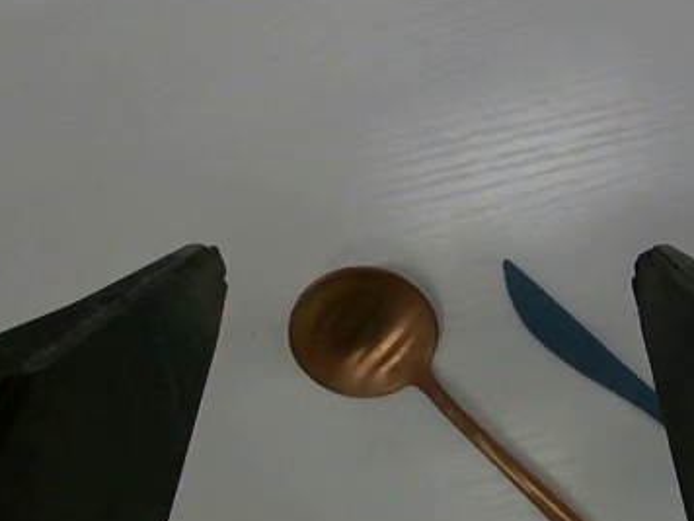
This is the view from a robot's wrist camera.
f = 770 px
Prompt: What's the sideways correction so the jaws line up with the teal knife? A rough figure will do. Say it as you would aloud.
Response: four centimetres to the right

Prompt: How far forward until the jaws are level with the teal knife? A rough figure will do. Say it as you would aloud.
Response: four centimetres

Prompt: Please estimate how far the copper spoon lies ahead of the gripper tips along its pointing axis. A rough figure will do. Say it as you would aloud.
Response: four centimetres

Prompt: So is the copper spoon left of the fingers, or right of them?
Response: left

